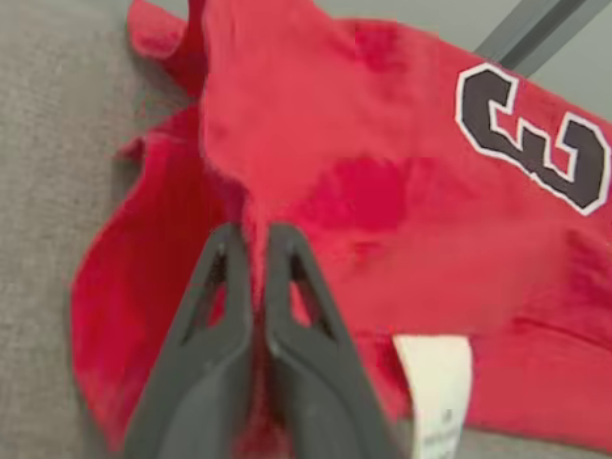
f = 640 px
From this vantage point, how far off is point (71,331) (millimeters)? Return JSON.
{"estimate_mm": 128}

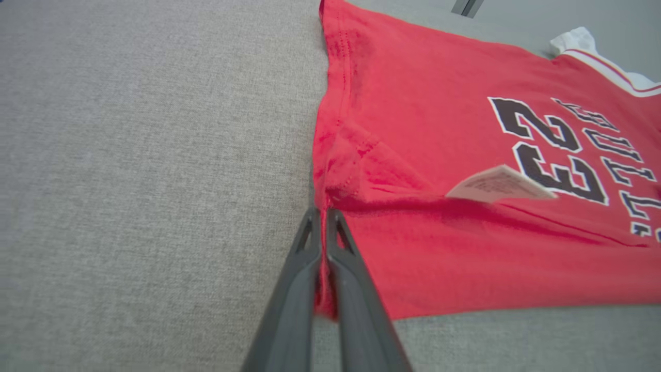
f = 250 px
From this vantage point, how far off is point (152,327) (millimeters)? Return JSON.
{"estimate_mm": 101}

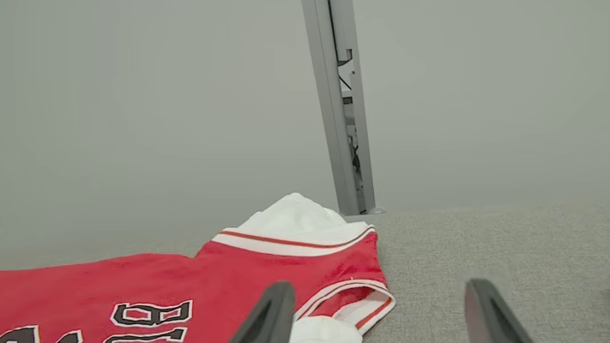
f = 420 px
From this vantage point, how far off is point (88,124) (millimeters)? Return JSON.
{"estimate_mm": 799}

